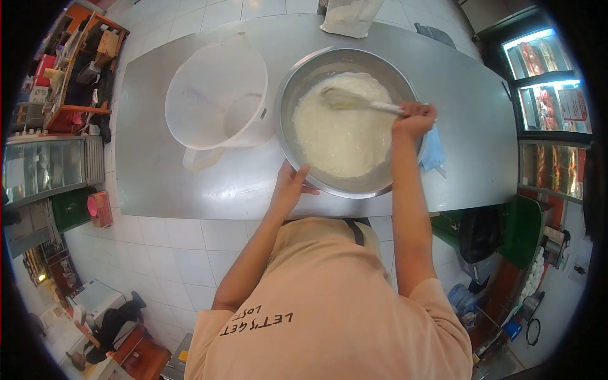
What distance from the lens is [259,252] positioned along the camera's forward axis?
35.9cm

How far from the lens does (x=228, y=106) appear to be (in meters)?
0.50

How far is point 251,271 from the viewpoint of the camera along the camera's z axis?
347 millimetres

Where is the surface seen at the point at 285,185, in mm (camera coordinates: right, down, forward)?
(-31, -11, 390)

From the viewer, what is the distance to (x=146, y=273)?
1435mm

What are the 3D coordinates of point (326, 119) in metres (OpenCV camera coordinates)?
(0.071, -0.201, 0.515)

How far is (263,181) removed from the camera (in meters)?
0.55

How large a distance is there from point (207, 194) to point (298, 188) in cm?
33.3

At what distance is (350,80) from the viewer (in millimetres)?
483

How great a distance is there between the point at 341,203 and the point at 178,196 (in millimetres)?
591

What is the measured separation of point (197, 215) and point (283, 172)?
14.56 inches

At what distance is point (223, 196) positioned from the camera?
0.56m

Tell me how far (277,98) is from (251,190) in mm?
274

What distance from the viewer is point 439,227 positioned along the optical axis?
3.288 feet

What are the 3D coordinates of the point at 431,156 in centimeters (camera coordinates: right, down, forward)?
(41.0, -10.9, 50.4)

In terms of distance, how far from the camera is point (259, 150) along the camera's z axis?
0.54 meters

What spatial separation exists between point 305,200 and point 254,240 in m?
0.43

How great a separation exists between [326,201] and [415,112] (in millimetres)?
487
